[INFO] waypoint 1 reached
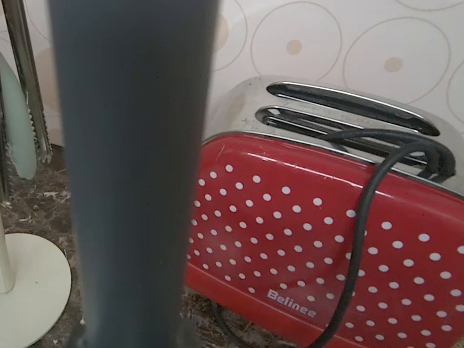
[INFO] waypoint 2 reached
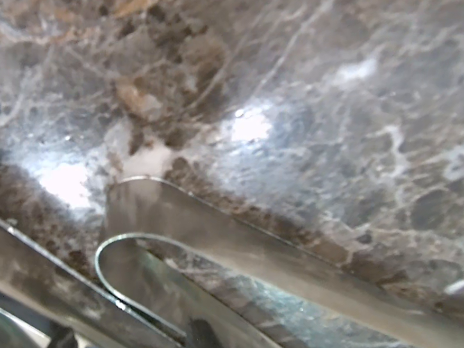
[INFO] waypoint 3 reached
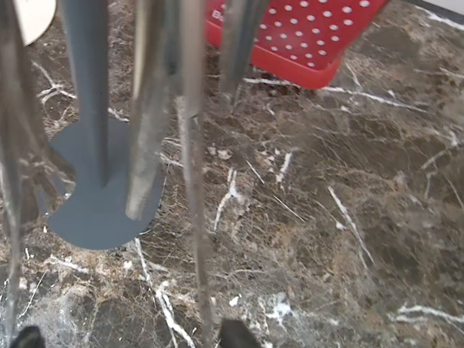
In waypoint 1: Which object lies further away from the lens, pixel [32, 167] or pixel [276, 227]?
pixel [276, 227]
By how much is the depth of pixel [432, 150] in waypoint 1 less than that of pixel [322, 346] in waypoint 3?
0.103 m
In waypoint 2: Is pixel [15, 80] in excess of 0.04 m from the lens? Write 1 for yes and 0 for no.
1
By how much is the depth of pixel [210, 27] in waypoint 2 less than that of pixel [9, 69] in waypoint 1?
0.121 m
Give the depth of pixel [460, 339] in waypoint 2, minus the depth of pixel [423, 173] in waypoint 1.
-0.179 m
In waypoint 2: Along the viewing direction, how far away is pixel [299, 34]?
roughly 0.081 m
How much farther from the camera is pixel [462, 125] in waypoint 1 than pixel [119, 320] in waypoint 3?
0.171 m
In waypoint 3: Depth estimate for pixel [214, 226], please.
roughly 0.402 m
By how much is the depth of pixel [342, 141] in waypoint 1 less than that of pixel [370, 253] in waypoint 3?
0.128 m
